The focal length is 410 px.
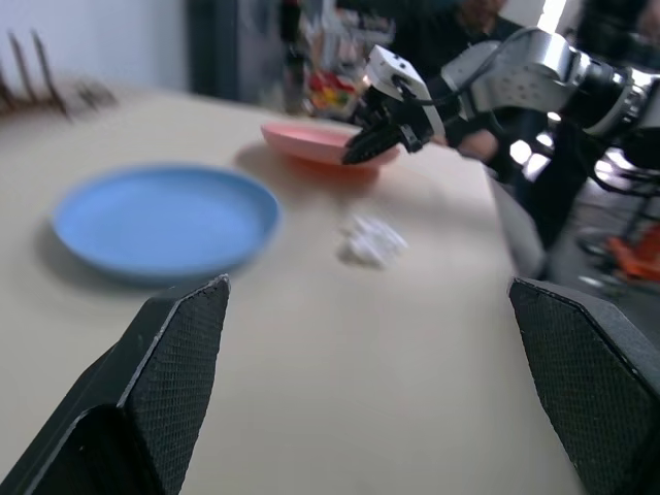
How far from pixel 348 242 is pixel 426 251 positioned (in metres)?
0.08

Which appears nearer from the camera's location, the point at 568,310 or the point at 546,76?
the point at 568,310

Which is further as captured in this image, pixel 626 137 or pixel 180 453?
pixel 626 137

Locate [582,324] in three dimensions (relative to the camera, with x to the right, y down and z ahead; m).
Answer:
(0.046, 0.014, 0.073)

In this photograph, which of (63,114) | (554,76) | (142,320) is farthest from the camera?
(63,114)

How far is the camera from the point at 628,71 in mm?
398

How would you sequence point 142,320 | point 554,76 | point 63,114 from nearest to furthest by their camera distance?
point 142,320 < point 554,76 < point 63,114

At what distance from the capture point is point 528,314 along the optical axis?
9.5 centimetres

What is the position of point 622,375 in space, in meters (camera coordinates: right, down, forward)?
(0.046, 0.020, 0.063)

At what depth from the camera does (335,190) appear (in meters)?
0.50

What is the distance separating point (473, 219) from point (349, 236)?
18.2 centimetres

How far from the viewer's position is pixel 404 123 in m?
0.43

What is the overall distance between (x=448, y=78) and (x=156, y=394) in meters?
0.43

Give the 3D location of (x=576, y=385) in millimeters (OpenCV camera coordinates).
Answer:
(46, 25, 74)

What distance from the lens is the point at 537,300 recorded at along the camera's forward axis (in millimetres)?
90

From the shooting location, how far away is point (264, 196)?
41.9cm

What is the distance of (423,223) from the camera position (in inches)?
18.50

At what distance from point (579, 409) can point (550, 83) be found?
401 millimetres

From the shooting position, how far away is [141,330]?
0.224 ft

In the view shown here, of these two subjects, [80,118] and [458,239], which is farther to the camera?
[80,118]

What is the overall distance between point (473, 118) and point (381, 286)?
22.0 cm

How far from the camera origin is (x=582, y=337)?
0.239ft
